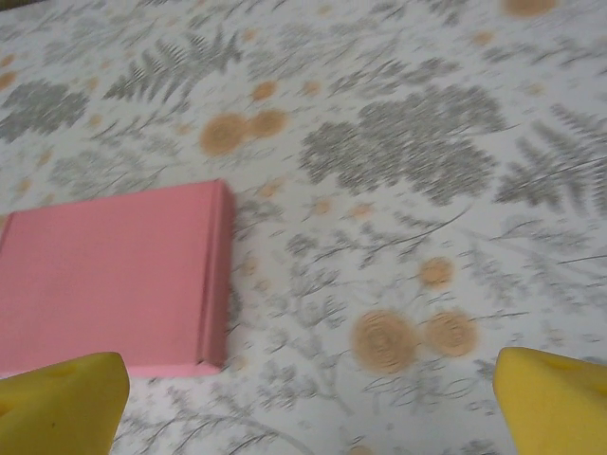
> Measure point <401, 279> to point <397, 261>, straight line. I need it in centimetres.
1.3 cm
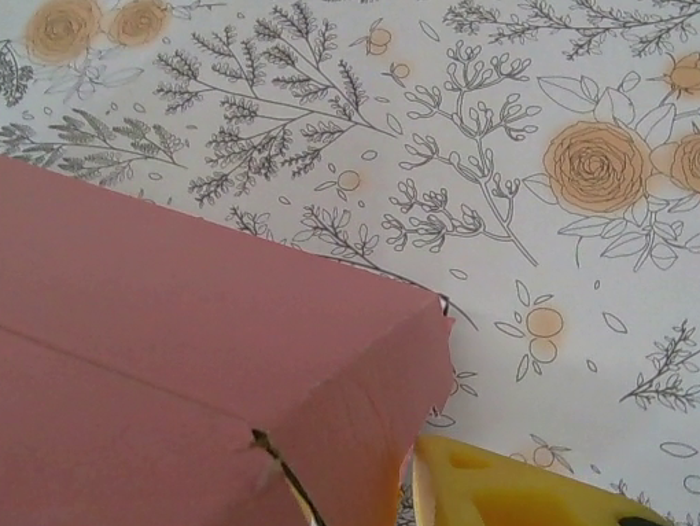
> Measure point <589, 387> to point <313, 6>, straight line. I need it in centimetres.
20.1 cm
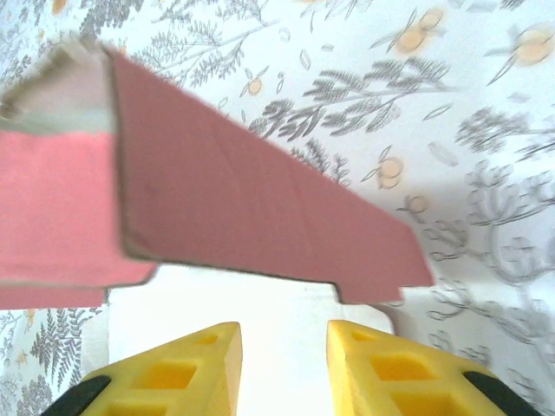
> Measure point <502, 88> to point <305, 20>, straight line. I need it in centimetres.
11.0 cm
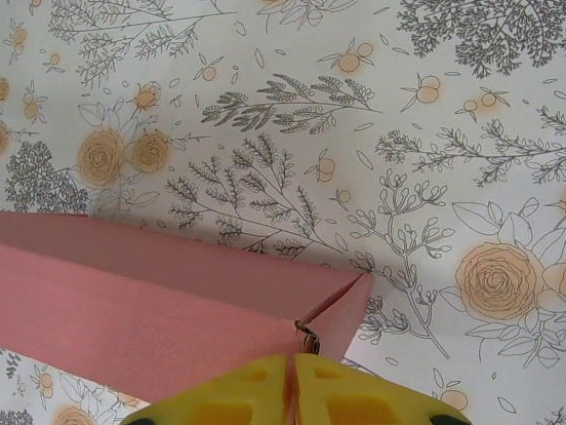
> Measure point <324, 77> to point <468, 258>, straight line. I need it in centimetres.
12.8 cm
